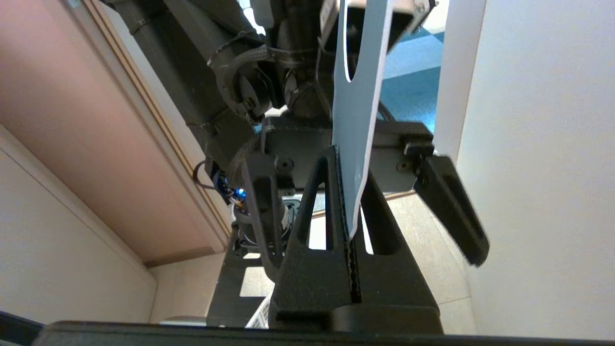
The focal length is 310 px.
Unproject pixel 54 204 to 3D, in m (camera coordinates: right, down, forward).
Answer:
(-0.722, 0.088, 0.878)

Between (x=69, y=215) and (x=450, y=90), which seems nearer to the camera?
(x=69, y=215)

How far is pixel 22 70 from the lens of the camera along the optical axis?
0.719 m

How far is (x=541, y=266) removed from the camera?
19.67 inches

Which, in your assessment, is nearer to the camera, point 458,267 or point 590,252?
point 590,252

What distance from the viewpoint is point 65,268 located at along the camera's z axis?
870 millimetres

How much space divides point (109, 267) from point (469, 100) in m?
1.245

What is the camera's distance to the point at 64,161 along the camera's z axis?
874 mm

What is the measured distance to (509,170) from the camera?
2.039 ft

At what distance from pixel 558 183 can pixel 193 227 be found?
3.379 ft

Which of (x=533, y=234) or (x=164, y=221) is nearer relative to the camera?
(x=533, y=234)

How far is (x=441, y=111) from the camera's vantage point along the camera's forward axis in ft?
3.984

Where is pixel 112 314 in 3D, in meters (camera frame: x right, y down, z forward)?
(-0.623, 0.448, 0.981)

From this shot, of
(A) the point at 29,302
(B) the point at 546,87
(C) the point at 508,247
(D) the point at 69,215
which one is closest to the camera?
(B) the point at 546,87

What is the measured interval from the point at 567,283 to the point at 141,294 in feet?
3.981

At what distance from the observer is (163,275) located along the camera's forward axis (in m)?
1.213

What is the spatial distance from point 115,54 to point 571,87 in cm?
90.3

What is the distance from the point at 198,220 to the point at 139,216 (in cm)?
18.9

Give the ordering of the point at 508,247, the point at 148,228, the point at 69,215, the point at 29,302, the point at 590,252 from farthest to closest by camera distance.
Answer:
the point at 148,228 > the point at 69,215 > the point at 29,302 > the point at 508,247 > the point at 590,252

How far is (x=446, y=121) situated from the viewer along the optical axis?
1.179m

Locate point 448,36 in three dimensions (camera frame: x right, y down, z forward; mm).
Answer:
(470, -457, 1032)

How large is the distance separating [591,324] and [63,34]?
105.8cm

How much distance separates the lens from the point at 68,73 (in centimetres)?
73.4
